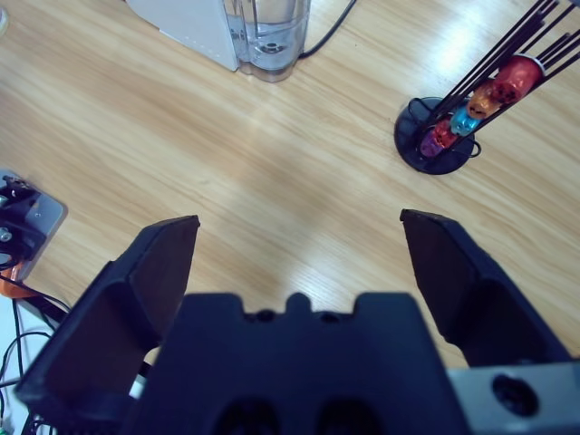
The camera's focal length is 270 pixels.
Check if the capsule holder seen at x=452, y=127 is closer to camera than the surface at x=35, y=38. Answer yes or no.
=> yes
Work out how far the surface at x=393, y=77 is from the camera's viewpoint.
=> Estimated at 387 mm.
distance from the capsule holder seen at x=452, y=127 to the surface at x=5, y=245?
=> Estimated: 521 mm.
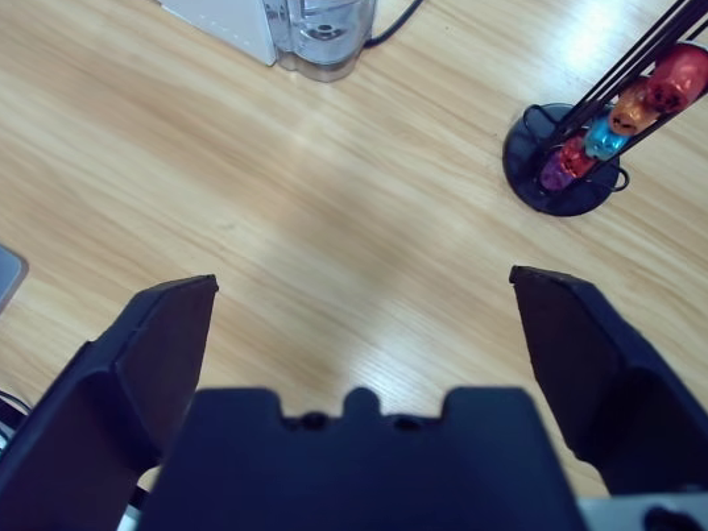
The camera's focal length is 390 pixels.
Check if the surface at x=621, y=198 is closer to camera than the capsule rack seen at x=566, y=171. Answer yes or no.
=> no
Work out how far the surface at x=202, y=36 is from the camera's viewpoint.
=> Estimated at 398 mm.
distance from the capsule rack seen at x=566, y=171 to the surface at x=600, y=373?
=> Estimated: 297 mm.
